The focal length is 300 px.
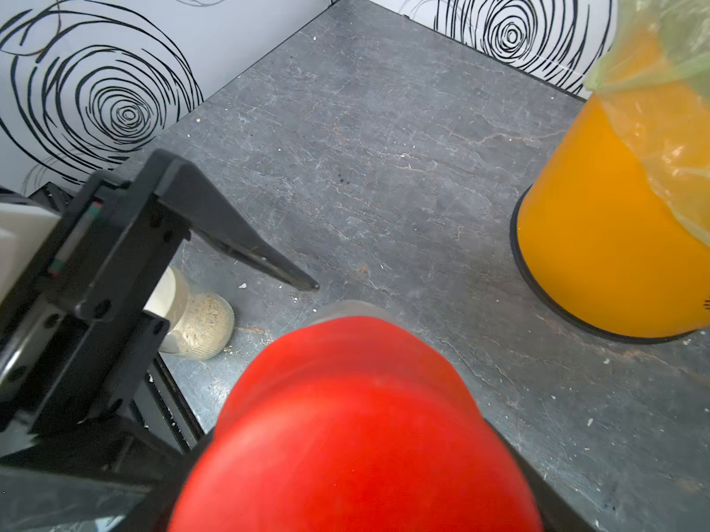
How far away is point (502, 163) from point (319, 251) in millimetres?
302

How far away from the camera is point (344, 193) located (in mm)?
464

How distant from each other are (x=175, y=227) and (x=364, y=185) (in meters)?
0.349

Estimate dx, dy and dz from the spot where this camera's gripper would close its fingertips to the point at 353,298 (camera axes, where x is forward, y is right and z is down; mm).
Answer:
(301, -2, -10)

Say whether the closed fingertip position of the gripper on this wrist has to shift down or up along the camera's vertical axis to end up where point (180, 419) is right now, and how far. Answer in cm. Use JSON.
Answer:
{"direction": "down", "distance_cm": 12.5}

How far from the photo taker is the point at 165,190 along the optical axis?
11.8 centimetres

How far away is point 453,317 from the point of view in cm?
37.3

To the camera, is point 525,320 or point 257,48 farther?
point 257,48

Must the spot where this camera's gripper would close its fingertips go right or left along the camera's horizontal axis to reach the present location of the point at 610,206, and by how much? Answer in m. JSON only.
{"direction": "right", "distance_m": 0.204}

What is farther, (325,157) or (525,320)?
(325,157)

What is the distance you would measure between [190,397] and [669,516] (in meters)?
0.512

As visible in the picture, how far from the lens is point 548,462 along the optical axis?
307 millimetres

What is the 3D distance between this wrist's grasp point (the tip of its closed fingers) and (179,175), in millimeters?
114

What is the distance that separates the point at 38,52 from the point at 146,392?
0.515 m

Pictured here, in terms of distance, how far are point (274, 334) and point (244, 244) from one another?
0.281 metres

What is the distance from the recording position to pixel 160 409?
369 mm

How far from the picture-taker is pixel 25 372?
0.111 m

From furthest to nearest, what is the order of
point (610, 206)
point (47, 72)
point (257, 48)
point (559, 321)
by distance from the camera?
point (257, 48) > point (47, 72) > point (559, 321) > point (610, 206)

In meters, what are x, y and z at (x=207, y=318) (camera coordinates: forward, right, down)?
(0.340, -0.170, 0.056)

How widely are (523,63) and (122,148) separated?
0.793 meters

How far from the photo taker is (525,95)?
0.496 meters

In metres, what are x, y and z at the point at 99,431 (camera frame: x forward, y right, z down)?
(0.134, -0.116, 0.070)

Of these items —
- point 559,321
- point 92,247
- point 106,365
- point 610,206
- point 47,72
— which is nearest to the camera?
point 92,247

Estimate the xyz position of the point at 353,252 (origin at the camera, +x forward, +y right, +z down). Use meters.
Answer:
(0.423, -0.003, -0.018)

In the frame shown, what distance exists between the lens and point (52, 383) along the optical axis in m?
0.122

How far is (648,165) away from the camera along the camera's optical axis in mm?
196

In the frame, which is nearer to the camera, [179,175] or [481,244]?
[179,175]
